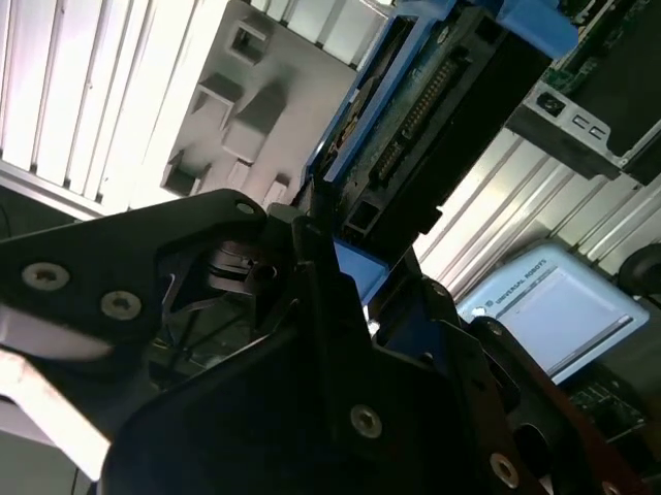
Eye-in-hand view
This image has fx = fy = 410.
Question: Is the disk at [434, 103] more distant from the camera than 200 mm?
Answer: No

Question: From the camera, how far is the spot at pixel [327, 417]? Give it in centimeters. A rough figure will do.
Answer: Roughly 7 cm

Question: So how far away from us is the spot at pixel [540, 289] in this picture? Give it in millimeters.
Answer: Roughly 516 mm

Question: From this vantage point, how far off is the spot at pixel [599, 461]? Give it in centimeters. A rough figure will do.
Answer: Roughly 9 cm

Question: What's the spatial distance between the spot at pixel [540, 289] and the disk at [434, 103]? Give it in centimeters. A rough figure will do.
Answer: Roughly 48 cm

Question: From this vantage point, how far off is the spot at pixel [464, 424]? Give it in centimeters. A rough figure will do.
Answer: Roughly 8 cm

